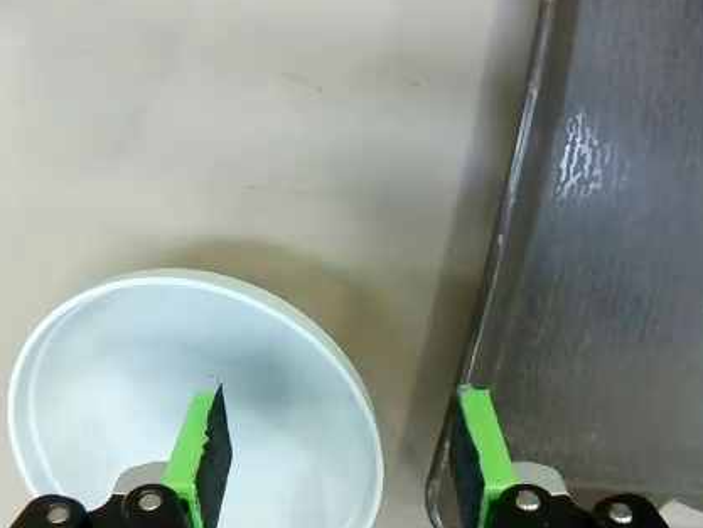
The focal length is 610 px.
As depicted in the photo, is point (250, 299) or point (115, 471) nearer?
point (250, 299)

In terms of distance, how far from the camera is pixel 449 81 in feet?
0.586

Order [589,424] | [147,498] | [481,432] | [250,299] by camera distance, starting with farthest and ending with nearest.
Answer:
[589,424], [250,299], [481,432], [147,498]

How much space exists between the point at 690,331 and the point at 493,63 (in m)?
0.117

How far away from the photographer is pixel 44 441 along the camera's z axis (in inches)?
6.78

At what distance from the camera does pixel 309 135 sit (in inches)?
7.26

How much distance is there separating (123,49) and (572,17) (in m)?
0.141

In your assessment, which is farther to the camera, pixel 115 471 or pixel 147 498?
pixel 115 471

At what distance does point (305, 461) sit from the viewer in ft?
0.629

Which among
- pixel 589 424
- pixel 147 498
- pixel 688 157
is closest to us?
pixel 147 498

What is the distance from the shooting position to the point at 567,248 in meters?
0.188

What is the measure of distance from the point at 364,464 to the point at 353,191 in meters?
0.082

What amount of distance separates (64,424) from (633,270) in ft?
0.635

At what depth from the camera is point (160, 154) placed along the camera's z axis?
0.187 metres

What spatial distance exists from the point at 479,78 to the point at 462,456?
0.111 meters

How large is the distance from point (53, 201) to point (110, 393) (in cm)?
6.9

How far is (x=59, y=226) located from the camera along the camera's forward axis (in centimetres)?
19.4

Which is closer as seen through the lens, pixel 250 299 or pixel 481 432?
pixel 481 432

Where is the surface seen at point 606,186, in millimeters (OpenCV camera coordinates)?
(81, -24, 182)

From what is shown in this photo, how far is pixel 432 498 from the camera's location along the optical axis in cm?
19.5

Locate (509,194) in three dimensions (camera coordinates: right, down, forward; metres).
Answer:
(0.044, -0.019, 0.164)

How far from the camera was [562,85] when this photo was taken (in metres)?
0.175

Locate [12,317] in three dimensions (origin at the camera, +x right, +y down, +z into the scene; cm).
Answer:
(-12.7, 2.1, 20.4)
